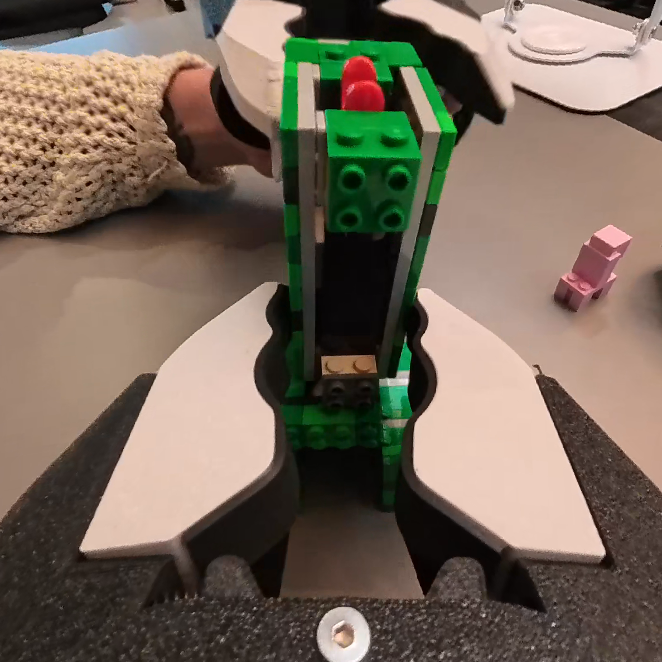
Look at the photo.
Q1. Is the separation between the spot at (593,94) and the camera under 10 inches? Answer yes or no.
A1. no

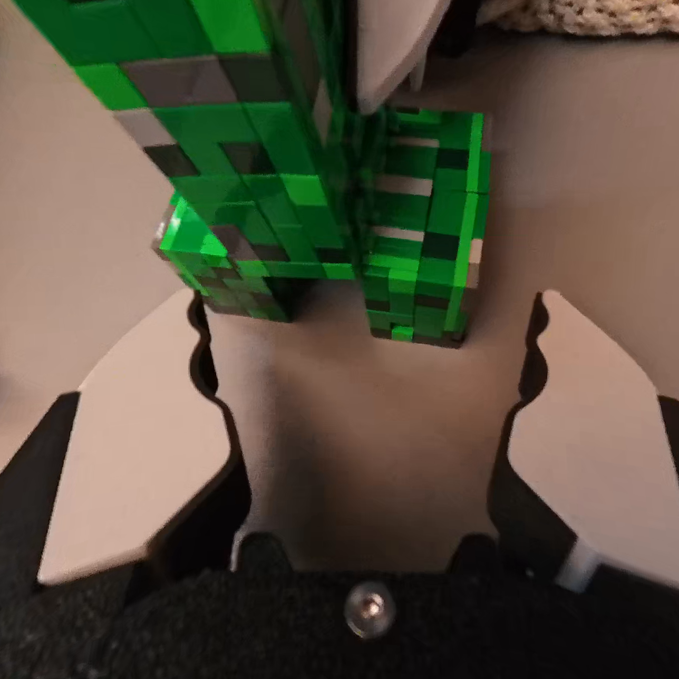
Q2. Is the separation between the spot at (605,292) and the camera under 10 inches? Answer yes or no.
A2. yes

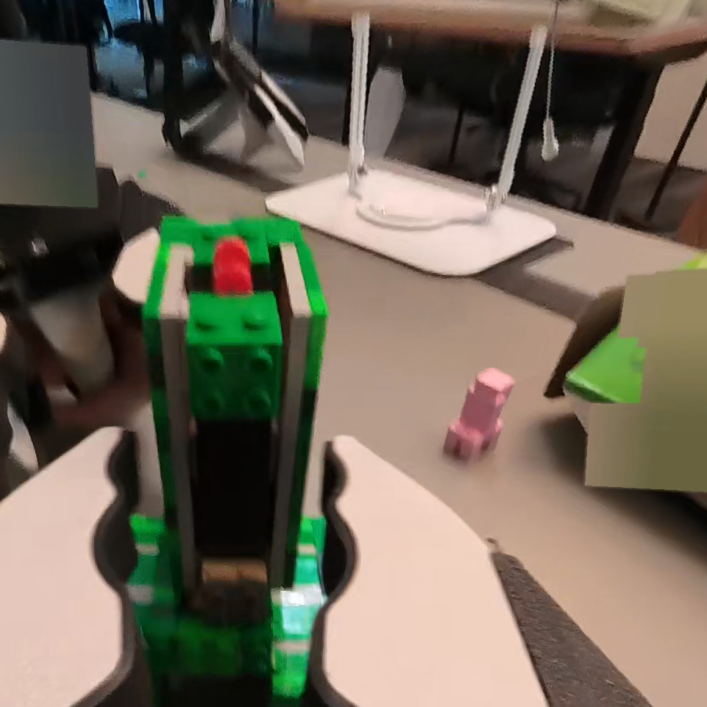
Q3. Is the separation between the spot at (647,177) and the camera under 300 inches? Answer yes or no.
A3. yes

